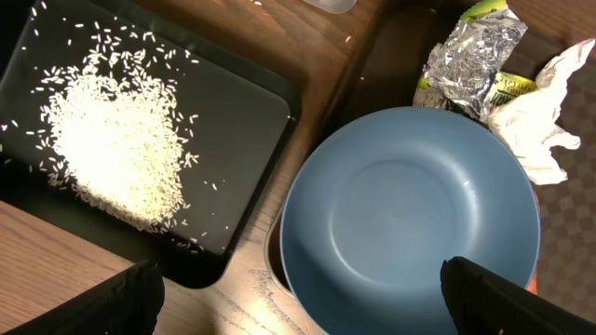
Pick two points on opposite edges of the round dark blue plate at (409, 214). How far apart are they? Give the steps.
True span: about 19.7 cm
Opposite edges: (282, 221), (539, 221)
Span in the image = 539 - 282 = 257 px
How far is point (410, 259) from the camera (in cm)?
28.2
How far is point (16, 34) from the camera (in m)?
0.264
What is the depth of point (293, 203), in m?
0.240
